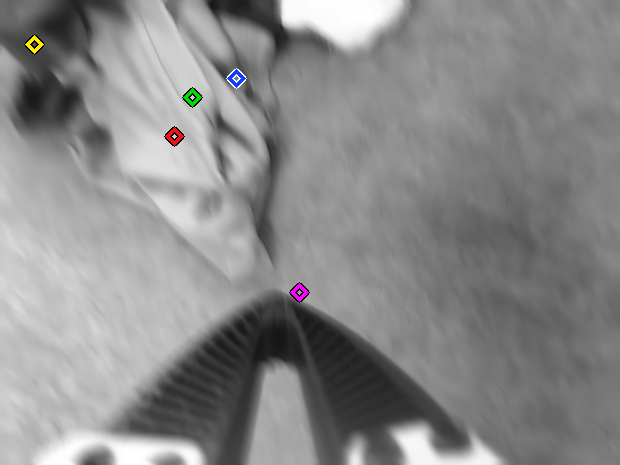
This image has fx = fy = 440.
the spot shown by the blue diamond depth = 261 millimeters.
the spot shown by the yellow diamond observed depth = 232 millimeters.
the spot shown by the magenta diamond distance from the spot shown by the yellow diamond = 204 millimeters.
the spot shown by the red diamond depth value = 252 millimeters.
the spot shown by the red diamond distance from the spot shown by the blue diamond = 51 millimeters.
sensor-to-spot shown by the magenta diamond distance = 283 millimeters.
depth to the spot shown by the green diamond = 238 millimeters.
